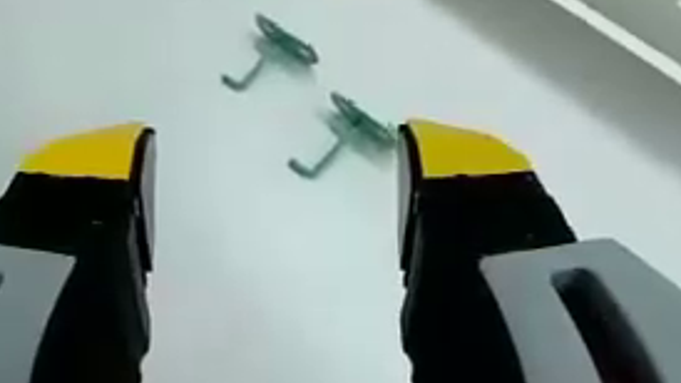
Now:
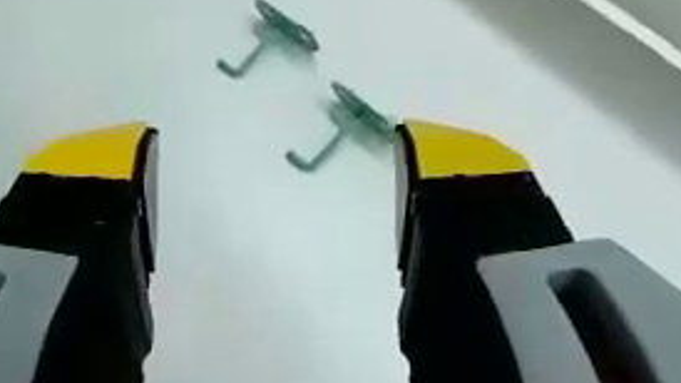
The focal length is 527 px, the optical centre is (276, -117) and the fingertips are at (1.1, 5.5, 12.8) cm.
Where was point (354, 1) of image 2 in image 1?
[352, 17]
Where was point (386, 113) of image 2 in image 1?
[383, 121]
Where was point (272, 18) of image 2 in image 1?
[272, 34]
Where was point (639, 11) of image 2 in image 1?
[624, 18]
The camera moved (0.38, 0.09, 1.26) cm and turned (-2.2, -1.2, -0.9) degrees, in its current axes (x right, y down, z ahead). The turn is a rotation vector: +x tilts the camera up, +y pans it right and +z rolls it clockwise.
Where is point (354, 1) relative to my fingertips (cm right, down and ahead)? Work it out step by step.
Same point in image 1: (352, 17)
Lens distortion: small
Without the rotation = (352, 17) rotated by (2.2, 1.2, 0.9) degrees = (361, -3)
Disparity in x = 361 - 354 = 7 px, too small to triangulate
Estimated depth: about 30.6 cm
Right of the camera: about 4.6 cm
Down from the camera: about 7.0 cm
From the fingertips = (right, down, depth) - fingertips = (4.6, 7.0, 30.6) - (1.1, 5.5, 12.8) = (3.5, 1.5, 17.8) cm
If I closed now, would that point be between the fingertips? no
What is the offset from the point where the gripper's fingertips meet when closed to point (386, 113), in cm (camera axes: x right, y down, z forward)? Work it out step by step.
Same point in image 1: (383, 121)
Lens distortion: too large to triangulate
Estimated depth: about 23.7 cm
Right of the camera: about 5.4 cm
Down from the camera: about 11.2 cm
From the fingertips = (right, down, depth) - fingertips = (5.4, 11.2, 23.7) - (1.1, 5.5, 12.8) = (4.3, 5.7, 10.9) cm
If I closed now, would that point be between the fingertips? no
